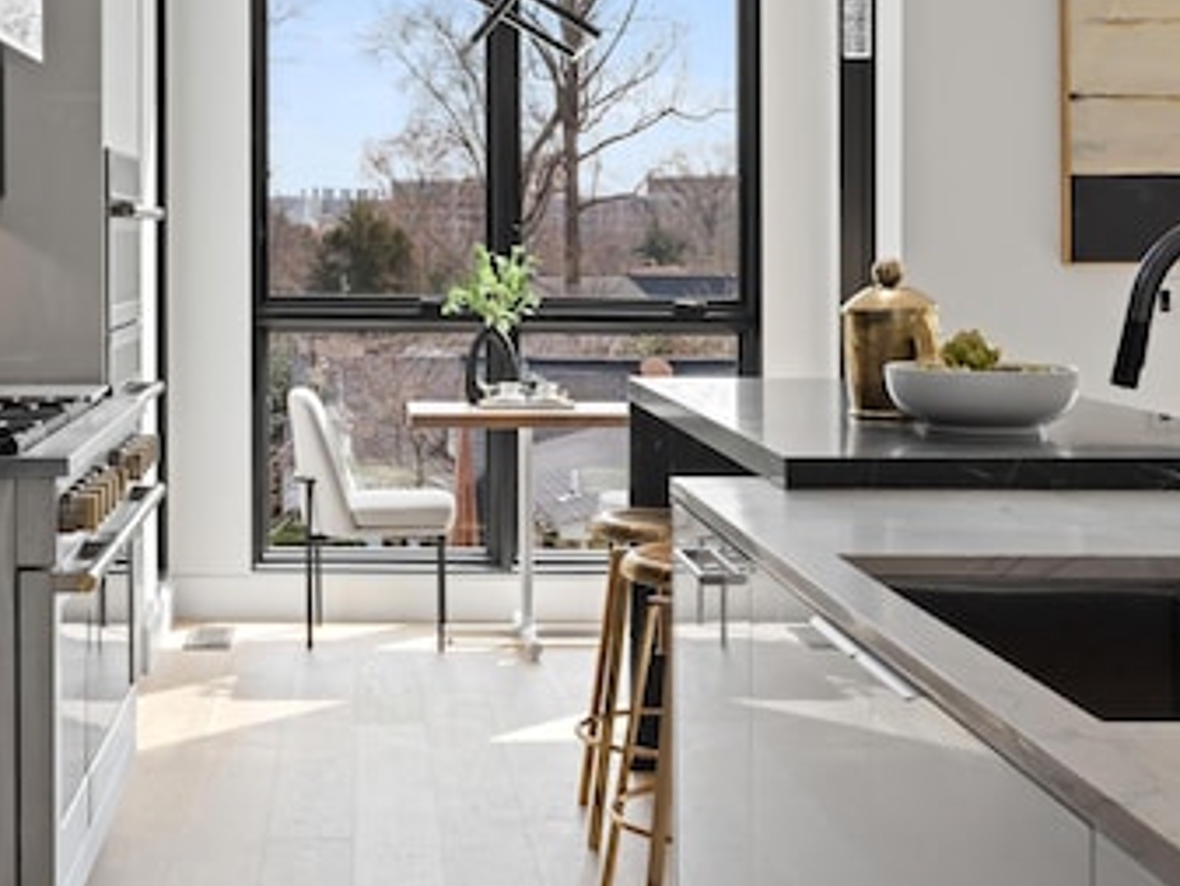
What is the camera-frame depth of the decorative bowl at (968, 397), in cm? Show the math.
Opposite edges: (888, 395), (1075, 397)
Physical size across the line of sight ≈ 28.9 cm
Apparent size = √((1075 − 888)² + (397 − 395)²) = 187 px
Focal length ≈ 1900 px
Distance = focal length × physical size ÷ apparent size = 1900 × 28.9 ÷ 187 = 293.6 cm
